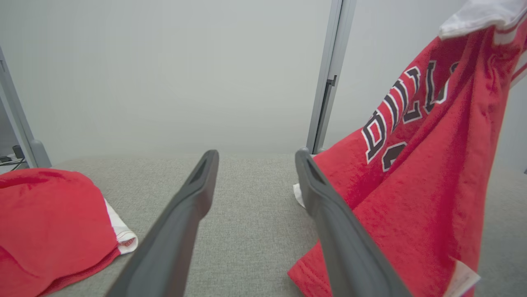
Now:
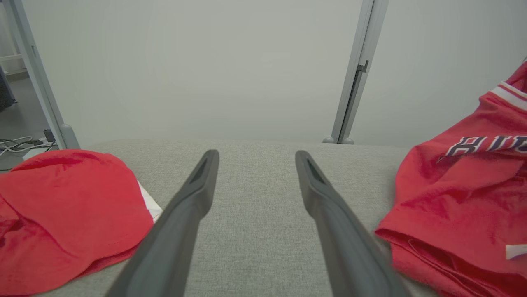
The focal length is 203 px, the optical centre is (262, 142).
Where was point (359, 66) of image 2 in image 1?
[328, 80]
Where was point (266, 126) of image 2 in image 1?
[244, 138]
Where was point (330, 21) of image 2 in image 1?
[300, 39]
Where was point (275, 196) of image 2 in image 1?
[241, 209]
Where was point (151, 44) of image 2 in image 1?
[125, 60]
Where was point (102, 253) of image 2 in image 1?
[63, 272]
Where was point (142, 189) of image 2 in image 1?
[109, 206]
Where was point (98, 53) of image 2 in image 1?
[70, 68]
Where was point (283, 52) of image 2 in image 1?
[256, 67]
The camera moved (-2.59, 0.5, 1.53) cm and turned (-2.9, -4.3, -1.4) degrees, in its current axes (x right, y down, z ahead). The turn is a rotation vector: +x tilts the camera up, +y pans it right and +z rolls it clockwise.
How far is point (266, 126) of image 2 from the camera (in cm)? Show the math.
In image 1: (244, 138)
Lens distortion: small
With the camera's turn undone = (244, 138) rotated by (2.9, 4.3, 1.4) degrees = (259, 127)
Parallax in x = 259 - 266 = -7 px, too small to triangulate
Estimated depth: about 70.6 cm
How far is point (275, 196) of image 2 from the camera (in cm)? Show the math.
In image 1: (241, 209)
Lens distortion: small
With the camera's turn undone = (241, 209) rotated by (2.9, 4.3, 1.4) degrees = (255, 197)
Parallax in x = 255 - 275 = -20 px
Pixels from centre = 255 - 262 = -7 px
Depth = (focal length * move right - pixels from centre * move ahead) / parallax = (203 * (-2.59) - (-7) * 1.53) / (-20) = (-525.77 - (-10.71)) / (-20) = -515.06 / (-20) = 25.8 cm
